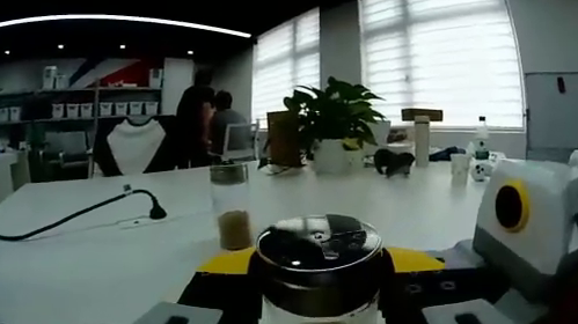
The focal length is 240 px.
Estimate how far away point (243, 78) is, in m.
4.432
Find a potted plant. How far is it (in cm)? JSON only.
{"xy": [336, 113], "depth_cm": 88.8}
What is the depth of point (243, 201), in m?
0.322
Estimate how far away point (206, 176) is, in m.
0.839
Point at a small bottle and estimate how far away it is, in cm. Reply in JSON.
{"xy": [228, 179], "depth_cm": 30.2}
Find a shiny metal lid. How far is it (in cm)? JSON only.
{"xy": [313, 243], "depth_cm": 9.9}
